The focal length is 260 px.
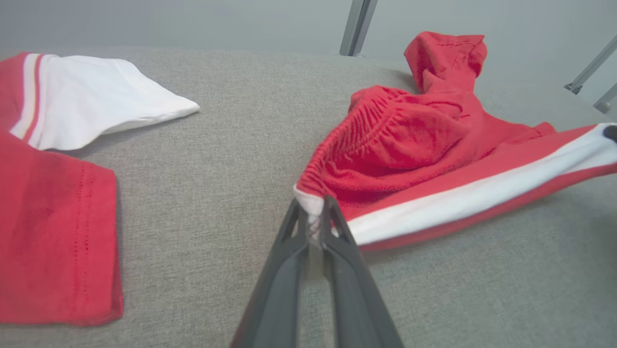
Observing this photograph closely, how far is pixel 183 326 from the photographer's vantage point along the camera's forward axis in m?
0.13

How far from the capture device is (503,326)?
16.1cm

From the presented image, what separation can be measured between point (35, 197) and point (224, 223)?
0.306 feet

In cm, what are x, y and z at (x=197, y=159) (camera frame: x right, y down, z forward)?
(-8.0, -1.0, 19.4)

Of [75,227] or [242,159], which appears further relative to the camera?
[242,159]

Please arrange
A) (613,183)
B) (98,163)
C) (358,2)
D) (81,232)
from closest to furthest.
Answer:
(81,232) < (98,163) < (613,183) < (358,2)

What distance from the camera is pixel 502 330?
15.9cm

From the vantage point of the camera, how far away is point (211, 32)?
1.831 ft

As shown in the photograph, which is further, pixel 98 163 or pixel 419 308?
pixel 98 163

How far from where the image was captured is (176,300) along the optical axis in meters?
0.14

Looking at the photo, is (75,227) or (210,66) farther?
(210,66)

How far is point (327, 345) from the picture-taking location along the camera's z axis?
5.31 inches

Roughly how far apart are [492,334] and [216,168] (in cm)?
21.1

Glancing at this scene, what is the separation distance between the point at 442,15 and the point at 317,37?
347 millimetres

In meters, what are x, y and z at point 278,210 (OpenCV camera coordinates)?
(-0.020, 0.025, 0.177)

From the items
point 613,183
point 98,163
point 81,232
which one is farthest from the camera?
point 613,183

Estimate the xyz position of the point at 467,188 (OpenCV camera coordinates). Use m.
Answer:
(0.083, 0.008, 0.134)

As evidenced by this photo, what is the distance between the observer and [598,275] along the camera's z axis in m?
0.20

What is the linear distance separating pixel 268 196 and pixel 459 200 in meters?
0.12

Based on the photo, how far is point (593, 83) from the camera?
95.2cm

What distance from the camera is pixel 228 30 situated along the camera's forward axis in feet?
1.84

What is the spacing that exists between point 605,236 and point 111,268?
0.39 meters

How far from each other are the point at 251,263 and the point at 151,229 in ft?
0.20
